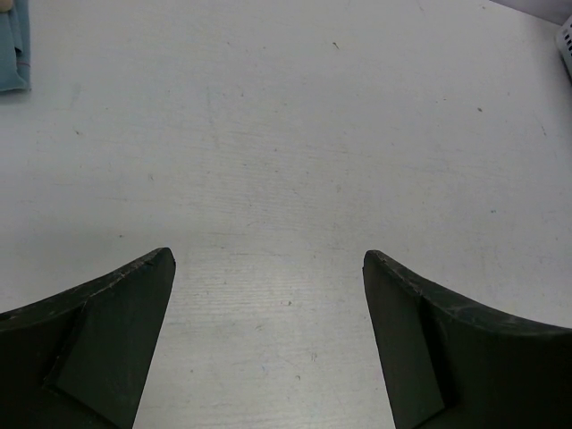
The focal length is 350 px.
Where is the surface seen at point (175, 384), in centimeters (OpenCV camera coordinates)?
(-7.1, 11.4, 23.9)

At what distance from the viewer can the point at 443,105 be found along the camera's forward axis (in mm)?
423

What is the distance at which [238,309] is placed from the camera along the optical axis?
269 mm

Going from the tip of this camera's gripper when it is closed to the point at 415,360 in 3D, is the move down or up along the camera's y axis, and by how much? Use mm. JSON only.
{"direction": "down", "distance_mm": 21}

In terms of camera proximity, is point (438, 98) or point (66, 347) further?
point (438, 98)

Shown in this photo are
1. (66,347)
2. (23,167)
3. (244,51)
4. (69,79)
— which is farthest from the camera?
(244,51)

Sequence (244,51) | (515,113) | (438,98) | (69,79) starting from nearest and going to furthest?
(69,79), (244,51), (438,98), (515,113)

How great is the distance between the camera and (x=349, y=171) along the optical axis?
1.131 ft

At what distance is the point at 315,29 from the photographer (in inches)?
15.52

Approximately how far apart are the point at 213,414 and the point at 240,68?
0.301 meters

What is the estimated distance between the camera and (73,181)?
26.0cm

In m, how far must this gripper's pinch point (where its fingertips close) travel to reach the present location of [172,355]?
0.142

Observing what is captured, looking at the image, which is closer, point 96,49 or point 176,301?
point 176,301

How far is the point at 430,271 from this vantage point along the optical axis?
1.107 ft

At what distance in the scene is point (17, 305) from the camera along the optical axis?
22.5 cm

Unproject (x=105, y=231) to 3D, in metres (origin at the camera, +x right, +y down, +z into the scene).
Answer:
(-0.128, 0.010, 0.256)

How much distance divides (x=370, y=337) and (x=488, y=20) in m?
0.515

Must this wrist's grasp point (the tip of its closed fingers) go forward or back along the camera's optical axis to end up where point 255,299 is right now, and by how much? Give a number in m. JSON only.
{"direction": "forward", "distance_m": 0.126}

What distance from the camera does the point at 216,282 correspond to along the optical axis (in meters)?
0.270

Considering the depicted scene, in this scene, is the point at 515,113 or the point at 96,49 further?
the point at 515,113

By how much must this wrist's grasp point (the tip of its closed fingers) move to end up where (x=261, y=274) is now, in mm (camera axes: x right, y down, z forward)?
(-9, 29, 134)

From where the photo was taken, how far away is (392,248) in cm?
33.2

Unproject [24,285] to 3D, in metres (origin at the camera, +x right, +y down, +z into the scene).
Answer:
(-0.168, 0.045, 0.229)

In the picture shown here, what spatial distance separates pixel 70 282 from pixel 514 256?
16.70 inches

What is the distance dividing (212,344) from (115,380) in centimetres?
16.2

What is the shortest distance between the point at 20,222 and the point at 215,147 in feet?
0.508

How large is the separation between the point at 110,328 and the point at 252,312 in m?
0.182
